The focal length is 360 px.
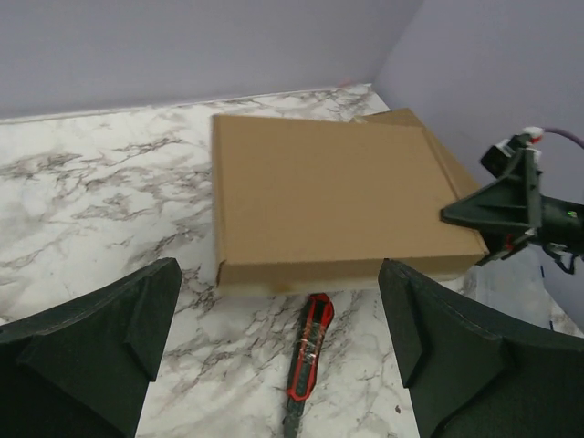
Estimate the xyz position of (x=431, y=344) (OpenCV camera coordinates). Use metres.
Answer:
(0.039, 0.034, 0.101)

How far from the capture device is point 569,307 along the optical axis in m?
0.69

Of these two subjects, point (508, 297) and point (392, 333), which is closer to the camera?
point (392, 333)

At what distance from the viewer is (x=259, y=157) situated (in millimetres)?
352

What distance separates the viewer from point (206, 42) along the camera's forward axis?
54.7 cm

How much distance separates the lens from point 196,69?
580mm

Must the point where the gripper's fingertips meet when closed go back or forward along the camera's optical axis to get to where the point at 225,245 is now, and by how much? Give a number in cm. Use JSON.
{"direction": "forward", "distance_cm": 14.0}

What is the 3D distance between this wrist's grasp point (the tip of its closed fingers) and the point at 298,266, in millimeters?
156

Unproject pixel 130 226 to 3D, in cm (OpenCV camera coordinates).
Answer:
(-20.9, 0.4, 45.2)

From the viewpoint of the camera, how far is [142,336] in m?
0.12

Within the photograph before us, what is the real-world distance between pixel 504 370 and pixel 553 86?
74.6 cm

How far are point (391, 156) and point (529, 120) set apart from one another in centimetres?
44.0

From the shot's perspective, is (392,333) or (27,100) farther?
(27,100)

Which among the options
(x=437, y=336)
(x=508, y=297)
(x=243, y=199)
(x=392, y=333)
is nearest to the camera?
(x=437, y=336)

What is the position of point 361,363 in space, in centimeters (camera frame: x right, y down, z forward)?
(8.8, 18.4, 46.8)

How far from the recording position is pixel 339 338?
18.76 inches

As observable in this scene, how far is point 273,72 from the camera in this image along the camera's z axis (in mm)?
680

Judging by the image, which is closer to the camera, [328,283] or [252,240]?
[252,240]

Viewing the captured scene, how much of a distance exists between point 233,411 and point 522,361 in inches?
15.05

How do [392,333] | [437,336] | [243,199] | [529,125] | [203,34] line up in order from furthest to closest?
[529,125], [203,34], [243,199], [392,333], [437,336]

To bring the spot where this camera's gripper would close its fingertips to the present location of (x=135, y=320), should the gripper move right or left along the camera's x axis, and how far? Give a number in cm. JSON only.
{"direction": "left", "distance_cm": 4.3}

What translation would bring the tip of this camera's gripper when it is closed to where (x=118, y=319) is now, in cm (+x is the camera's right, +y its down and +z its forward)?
(-4.3, 0.8, -4.9)

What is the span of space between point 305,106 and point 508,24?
401mm

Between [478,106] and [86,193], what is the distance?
728 millimetres

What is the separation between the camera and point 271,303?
0.47m

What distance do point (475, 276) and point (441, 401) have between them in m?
0.58

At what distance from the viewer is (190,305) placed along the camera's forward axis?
427 mm
